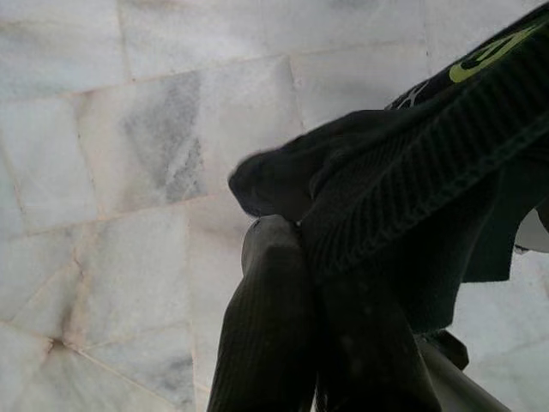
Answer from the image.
Which object has the greater depth, the surface at <515, 80> or the surface at <534, 389>?
Answer: surface at <534, 389>
Give the depth of the surface at <177, 269> relative to the camera. [centimeters]
Answer: 67.2
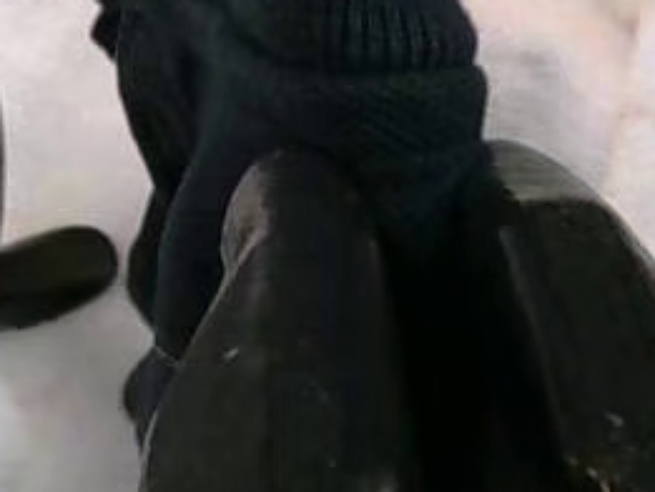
Which object has the greater depth, the surface at <36, 458> or the surface at <377, 13>?
Answer: surface at <36, 458>
Give the depth of the surface at <405, 56> relative to the camera. [centimeters]
Answer: 8.2
